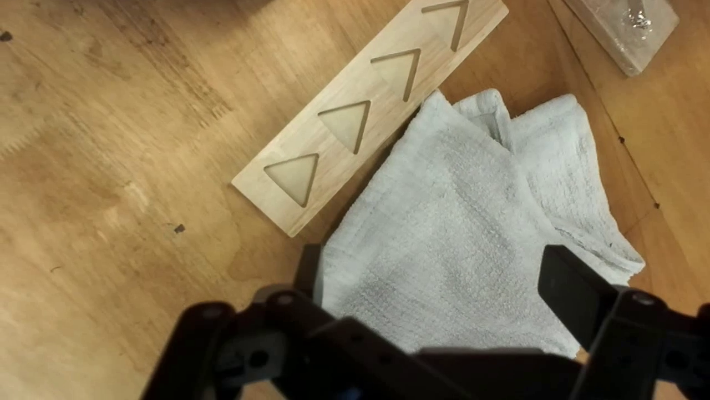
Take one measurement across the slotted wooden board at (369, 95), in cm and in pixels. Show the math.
Real size ≈ 5.2 cm
Edges: (342, 69), (400, 125)
Size in pixels = sqrt((400 - 342)^2 + (125 - 69)^2) = 81 px
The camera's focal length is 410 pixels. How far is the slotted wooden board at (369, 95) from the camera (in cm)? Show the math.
Depth = focal length * real size / size in pixels = 410 * 5.2 / 81 = 26.3 cm
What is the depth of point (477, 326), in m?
0.32
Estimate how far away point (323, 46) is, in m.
0.27
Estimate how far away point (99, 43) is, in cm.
23.6
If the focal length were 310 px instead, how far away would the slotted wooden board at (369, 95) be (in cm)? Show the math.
Depth = focal length * real size / size in pixels = 310 * 5.2 / 81 = 19.9 cm
